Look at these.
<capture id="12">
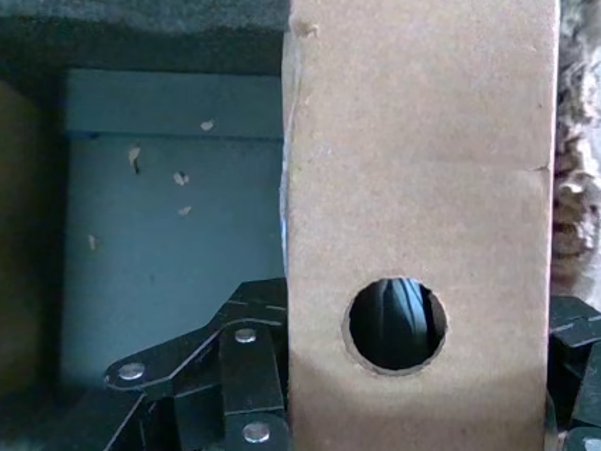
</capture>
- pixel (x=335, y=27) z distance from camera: 0.113 m
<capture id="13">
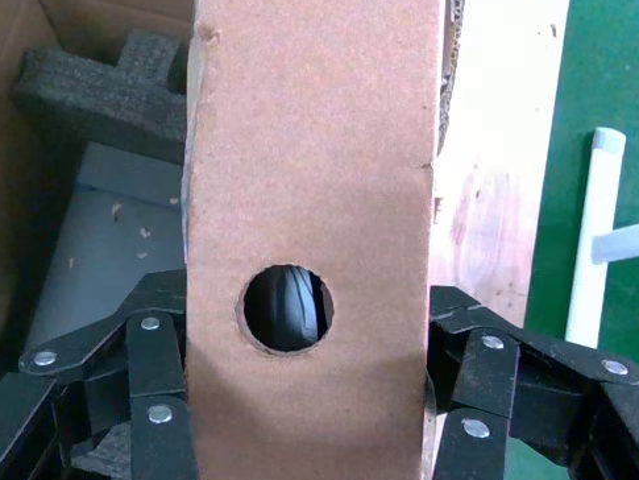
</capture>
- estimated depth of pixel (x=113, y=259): 0.498 m
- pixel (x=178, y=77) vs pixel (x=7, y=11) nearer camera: pixel (x=7, y=11)
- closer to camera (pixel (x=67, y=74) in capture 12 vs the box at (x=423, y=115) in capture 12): the box at (x=423, y=115) in capture 12
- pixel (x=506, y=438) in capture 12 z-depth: 0.115 m
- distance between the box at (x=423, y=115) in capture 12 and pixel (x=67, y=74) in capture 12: 0.338 m
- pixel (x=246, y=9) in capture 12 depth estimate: 0.328 m
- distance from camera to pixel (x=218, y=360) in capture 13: 0.116 m
